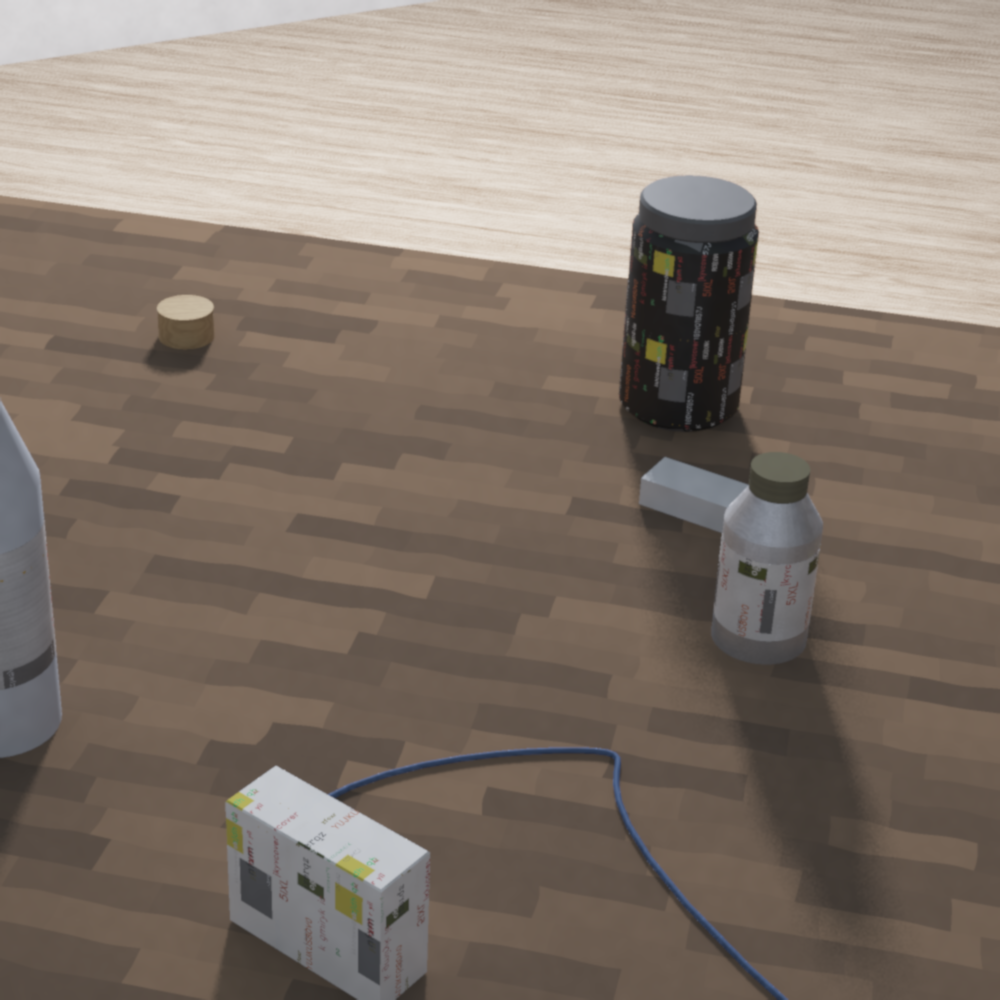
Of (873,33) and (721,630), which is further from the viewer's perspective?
(873,33)

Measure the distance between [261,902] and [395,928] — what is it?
7.0cm

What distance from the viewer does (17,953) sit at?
87.5 cm

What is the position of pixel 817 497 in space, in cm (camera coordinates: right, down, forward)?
(18.9, -0.1, 122.0)

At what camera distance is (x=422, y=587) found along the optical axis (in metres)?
1.12

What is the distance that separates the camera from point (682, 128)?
12.764 feet

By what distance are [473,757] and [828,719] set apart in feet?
0.60

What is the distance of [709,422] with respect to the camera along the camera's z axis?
127.4 centimetres

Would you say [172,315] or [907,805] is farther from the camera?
[172,315]

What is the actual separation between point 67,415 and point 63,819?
0.38 m

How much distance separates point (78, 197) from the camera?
3.51 metres

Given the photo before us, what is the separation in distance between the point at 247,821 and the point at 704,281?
0.50 meters

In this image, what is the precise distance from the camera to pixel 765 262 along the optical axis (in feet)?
11.14

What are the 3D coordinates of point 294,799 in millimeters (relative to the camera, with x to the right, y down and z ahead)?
(-87, 126, 863)

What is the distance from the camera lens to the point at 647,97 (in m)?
4.02

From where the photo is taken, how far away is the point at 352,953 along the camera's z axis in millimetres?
848
